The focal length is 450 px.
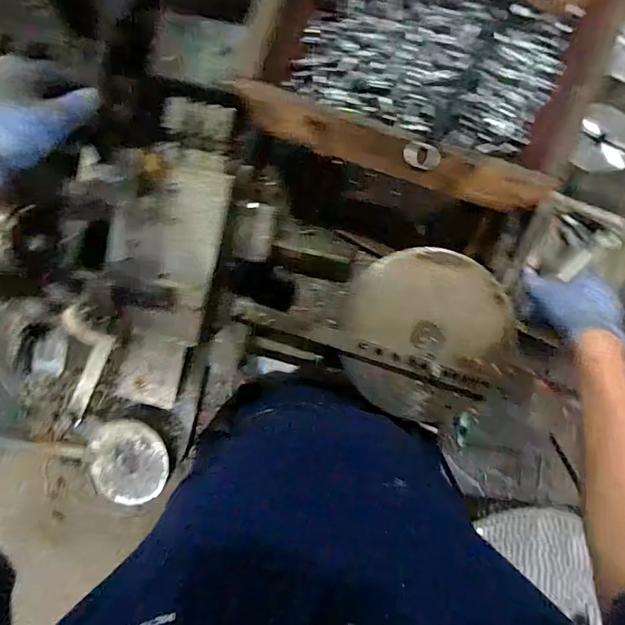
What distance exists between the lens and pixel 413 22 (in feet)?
1.76

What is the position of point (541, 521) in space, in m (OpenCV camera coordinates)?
(0.351, 0.321, 0.678)

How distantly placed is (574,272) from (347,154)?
33.6 centimetres

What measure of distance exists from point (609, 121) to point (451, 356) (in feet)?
1.02

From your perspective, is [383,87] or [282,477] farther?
[383,87]

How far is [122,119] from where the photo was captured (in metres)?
0.64

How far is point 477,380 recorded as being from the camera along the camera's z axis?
480 millimetres

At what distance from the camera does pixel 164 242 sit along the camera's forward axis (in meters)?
0.46

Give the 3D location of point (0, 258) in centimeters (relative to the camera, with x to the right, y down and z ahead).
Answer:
(-29.6, -5.1, 42.2)

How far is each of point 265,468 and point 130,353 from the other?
0.660 feet

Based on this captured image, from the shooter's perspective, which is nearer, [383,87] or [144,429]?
[144,429]

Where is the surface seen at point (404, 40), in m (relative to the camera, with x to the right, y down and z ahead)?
(0.110, -0.324, 0.539)

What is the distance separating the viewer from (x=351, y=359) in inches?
19.84

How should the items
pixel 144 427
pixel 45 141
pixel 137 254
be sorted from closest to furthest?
pixel 45 141, pixel 137 254, pixel 144 427

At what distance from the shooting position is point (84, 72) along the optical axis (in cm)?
57.6

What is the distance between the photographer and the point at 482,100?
1.770ft

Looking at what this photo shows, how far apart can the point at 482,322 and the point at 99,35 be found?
1.894 feet

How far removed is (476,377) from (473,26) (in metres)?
0.40

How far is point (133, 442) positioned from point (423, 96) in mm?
536

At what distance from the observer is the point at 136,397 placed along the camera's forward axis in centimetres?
51.8

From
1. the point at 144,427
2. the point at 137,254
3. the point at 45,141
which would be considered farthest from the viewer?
the point at 144,427

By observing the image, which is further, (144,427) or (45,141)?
(144,427)

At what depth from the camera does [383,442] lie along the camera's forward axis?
19.15 inches
